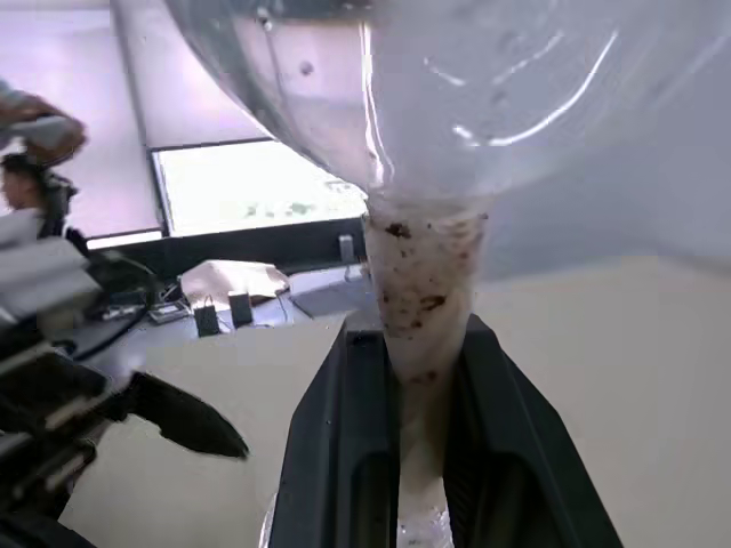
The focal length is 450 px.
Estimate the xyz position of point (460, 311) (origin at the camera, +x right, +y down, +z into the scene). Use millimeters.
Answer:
(15, 5, 66)

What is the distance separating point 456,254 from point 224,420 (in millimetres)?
192

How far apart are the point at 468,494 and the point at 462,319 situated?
25mm

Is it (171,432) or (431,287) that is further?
(171,432)

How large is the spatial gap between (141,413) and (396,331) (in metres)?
0.211

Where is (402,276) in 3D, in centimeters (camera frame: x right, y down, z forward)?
(0.6, 0.0, 6.2)

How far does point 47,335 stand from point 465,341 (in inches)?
6.91

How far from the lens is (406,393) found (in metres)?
0.070

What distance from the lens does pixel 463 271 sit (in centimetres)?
6.2

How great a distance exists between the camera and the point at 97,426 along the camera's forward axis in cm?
20.3

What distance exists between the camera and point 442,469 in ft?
0.251

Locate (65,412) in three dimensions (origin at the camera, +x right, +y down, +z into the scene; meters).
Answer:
(-0.119, 0.056, 0.182)

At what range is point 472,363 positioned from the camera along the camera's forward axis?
6.8 cm

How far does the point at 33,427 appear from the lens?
6.85 inches

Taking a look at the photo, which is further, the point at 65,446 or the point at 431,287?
the point at 65,446

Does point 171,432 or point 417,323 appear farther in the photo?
point 171,432

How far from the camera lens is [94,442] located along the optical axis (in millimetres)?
206

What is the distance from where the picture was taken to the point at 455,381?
7.1 centimetres

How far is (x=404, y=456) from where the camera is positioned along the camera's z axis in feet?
0.243

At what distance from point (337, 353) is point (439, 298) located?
1.9 centimetres
